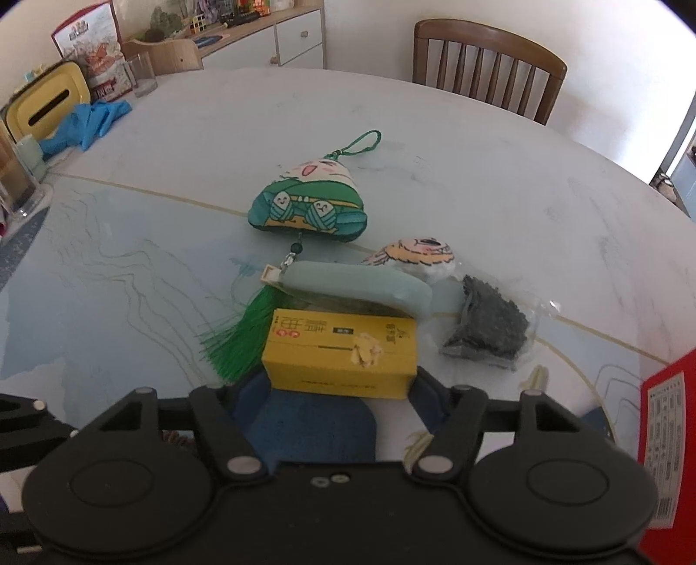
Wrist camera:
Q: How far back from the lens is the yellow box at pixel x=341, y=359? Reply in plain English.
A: The depth is 12.9 cm.
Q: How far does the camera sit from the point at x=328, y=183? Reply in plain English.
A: I'd say 19.3 cm.
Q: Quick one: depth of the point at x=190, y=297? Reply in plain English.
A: Roughly 20.1 cm from the viewpoint.
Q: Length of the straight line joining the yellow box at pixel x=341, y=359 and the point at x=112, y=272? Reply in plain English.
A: They're about 20.9 cm apart.
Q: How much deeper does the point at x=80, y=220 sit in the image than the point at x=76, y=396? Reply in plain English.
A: The point at x=80, y=220 sits 9.2 cm further back.
